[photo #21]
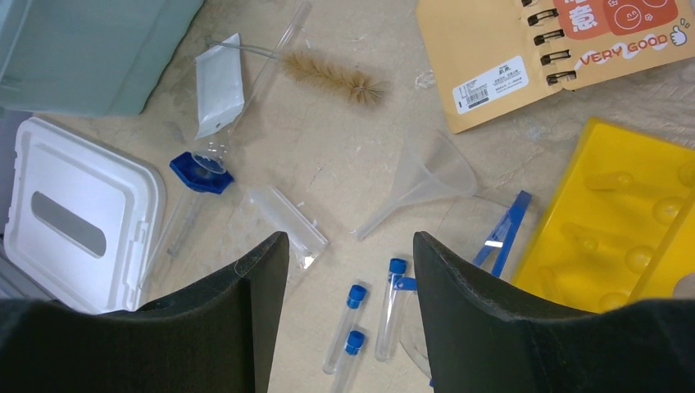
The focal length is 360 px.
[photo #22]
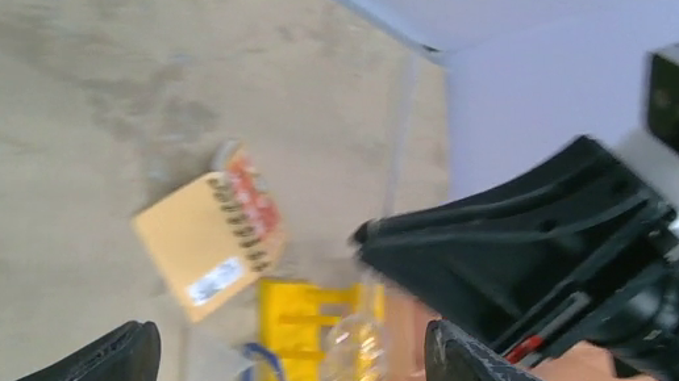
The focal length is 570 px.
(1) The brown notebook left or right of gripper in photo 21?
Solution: Right
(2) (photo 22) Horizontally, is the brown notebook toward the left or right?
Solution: Left
